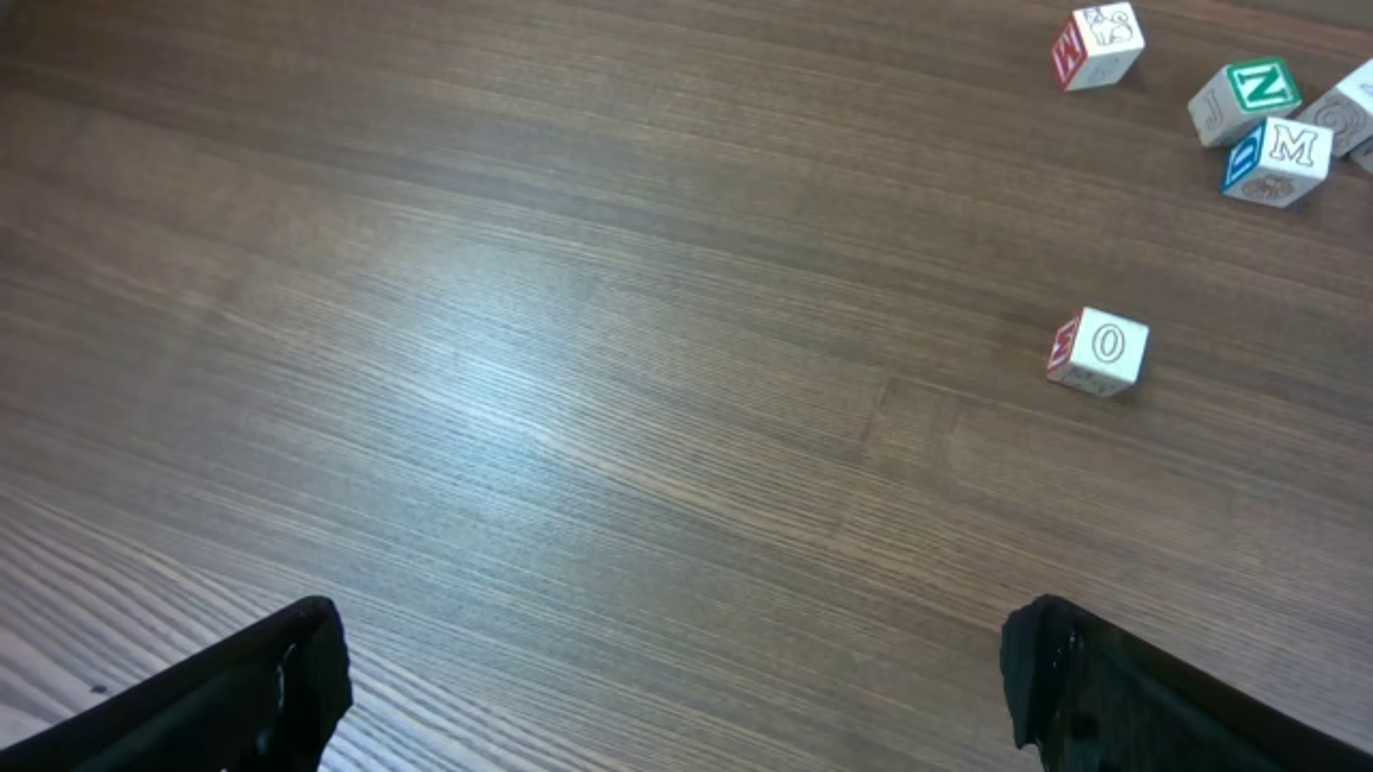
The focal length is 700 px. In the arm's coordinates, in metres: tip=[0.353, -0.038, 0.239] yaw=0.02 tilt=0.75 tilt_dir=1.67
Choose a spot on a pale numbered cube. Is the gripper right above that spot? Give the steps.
Pale numbered cube: pixel (1279, 157)
Going straight down, the gripper lands at: (724, 609)
Error right in the image ≈ 0.288 m
Error up in the image ≈ 0.222 m
Image right, in the arm's axes = (cos(yaw), sin(yaw)) = (cos(0.02), sin(0.02)) = (1.000, 0.020)
Image up, in the arm's axes = (-sin(yaw), cos(yaw)) = (-0.020, 1.000)
Move = error right × image right + error up × image up = 0.288 × (1.000, 0.020) + 0.222 × (-0.020, 1.000) = (0.284, 0.228) m
Target = tip + move = (0.353, -0.038) + (0.284, 0.228) = (0.637, 0.190) m
Length of the move = √(0.284² + 0.228²) = 0.364 m
Lined up (within 0.02 m)? 0.364 ≥ 0.02, so no
